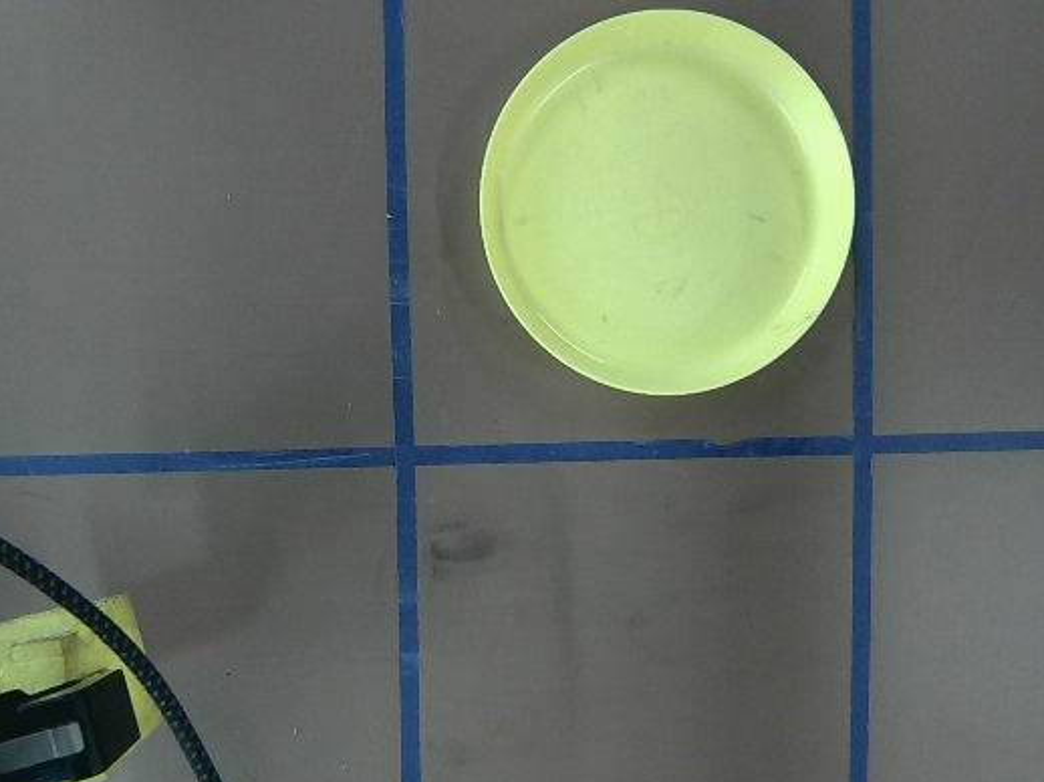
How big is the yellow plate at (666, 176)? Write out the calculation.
Real size ≈ 18.4 cm
Opposite edges: (533, 336), (800, 69)
Size in the image = sqrt((800 - 533)^2 + (336 - 69)^2) = 378 px
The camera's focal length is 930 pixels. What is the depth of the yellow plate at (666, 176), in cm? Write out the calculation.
Depth = focal length * real size / size in the image = 930 * 18.4 / 378 = 45.3 cm
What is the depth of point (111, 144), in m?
0.458
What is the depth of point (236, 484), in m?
0.473
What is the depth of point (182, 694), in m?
0.481
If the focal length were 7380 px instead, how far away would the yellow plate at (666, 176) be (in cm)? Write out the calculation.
Depth = focal length * real size / size in the image = 7380 * 18.4 / 378 = 359.2 cm
